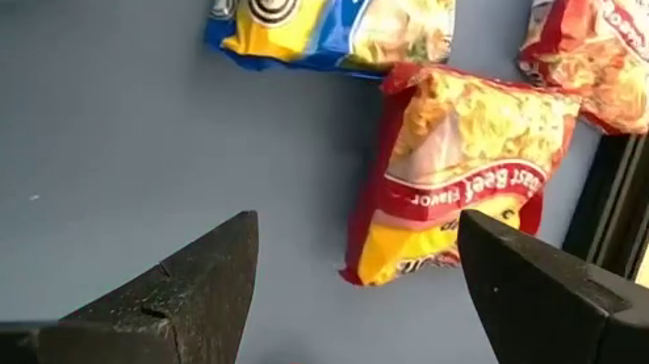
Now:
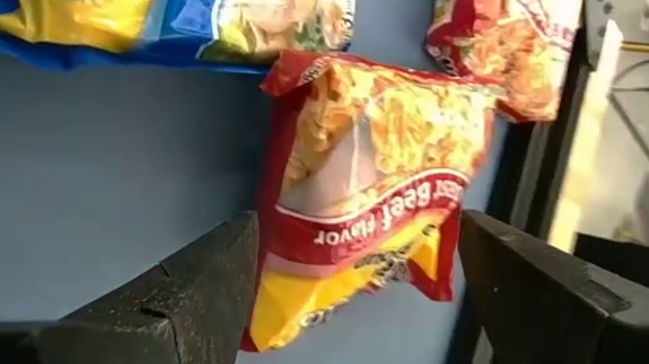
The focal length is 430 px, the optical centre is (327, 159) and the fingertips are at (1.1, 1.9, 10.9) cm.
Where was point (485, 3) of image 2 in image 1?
[572, 25]
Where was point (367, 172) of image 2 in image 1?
[454, 154]
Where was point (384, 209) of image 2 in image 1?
[467, 185]
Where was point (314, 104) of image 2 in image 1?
[417, 100]
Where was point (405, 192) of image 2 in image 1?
[485, 174]
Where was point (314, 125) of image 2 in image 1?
[416, 115]
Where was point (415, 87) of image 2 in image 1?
[498, 92]
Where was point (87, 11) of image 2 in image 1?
[275, 35]
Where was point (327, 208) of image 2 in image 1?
[423, 177]
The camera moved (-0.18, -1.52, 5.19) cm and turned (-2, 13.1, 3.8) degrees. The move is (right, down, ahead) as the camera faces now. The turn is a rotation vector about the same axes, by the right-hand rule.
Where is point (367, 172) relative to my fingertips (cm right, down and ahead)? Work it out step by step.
Same point in image 1: (454, 154)
Lens distortion: small
Corrected for the turn = (454, 154) rotated by (2, -13.1, -3.8) degrees = (351, 135)
Parallax in y = 135 − 172 = -37 px
Pixels from centre = 135 − 159 = -24 px
Depth = (focal length × move down − pixels from centre × move ahead) / parallax = (430 × (-1.52) − (-24) × 5.19) / (-37) = (-653.6 − (-124.56)) / (-37) = -529.04 / (-37) = 14.3 cm
Right of the camera = (x − centre x) × depth / focal length = (367 − 327) × 14.3 / 430 = 1.3 cm
Down from the camera = (y − centre y) × depth / focal length = (172 − 159) × 14.3 / 430 = 0.4 cm
Offset = (right, down, depth) − fingertips = (1.3, 0.4, 14.3) − (1.1, 1.9, 10.9) = (0.2, -1.5, 3.4) cm
Between the fingers? no
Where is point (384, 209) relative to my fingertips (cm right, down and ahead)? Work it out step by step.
Same point in image 1: (467, 185)
Lens distortion: small
Corrected for the turn = (467, 185) rotated by (2, -13.1, -3.8) degrees = (365, 163)
Parallax in y = 163 − 209 = -46 px
Pixels from centre = 163 − 159 = 4 px
Depth = (focal length × move down − pixels from centre × move ahead) / parallax = (430 × (-1.52) − 4 × 5.19) / (-46) = (-653.6 − 20.76) / (-46) = -674.36 / (-46) = 14.7 cm
Right of the camera = (x − centre x) × depth / focal length = (384 − 327) × 14.7 / 430 = 1.9 cm
Down from the camera = (y − centre y) × depth / focal length = (209 − 159) × 14.7 / 430 = 1.7 cm
Offset = (right, down, depth) − fingertips = (1.9, 1.7, 14.7) − (1.1, 1.9, 10.9) = (0.8, -0.2, 3.8) cm
Between the fingers? no
